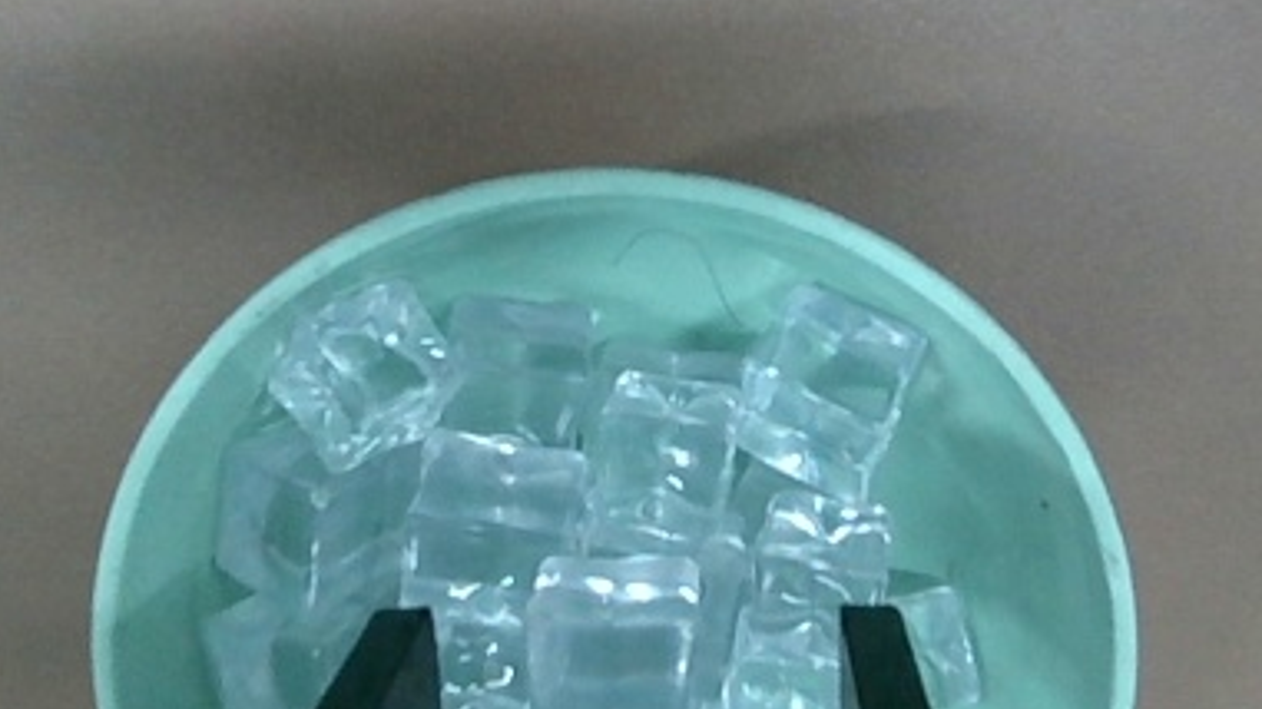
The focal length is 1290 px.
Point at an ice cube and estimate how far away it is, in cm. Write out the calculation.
Position in the image: (826, 382)
Edges: (748, 362), (897, 418)
Apparent size = sqrt((897 - 748)^2 + (418 - 362)^2) = 159 px
True size ≈ 2.4 cm
Depth = focal length * true size / apparent size = 1290 * 2.4 / 159 = 19.5 cm
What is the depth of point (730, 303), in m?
0.203
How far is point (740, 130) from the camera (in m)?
0.207
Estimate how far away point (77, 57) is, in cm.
20.4
